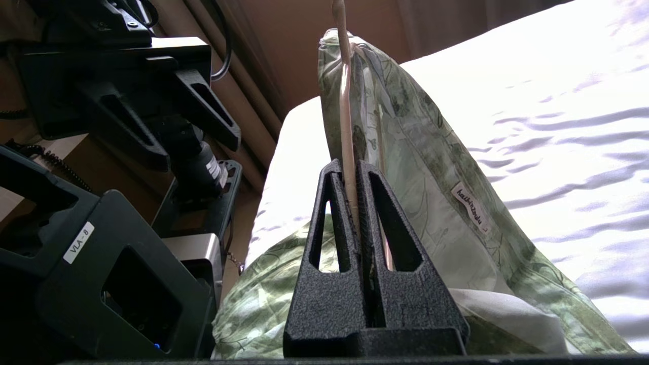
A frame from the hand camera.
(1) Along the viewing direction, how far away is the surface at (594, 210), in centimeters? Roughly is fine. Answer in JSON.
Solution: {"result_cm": 35}
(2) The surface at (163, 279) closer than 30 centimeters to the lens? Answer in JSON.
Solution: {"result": false}
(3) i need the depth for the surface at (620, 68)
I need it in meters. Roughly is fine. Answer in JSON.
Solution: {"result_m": 0.49}
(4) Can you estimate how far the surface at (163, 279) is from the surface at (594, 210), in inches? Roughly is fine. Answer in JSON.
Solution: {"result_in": 20}
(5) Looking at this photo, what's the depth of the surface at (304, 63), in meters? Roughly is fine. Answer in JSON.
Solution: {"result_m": 1.48}
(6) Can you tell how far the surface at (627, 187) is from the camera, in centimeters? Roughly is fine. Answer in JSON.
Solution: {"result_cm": 36}
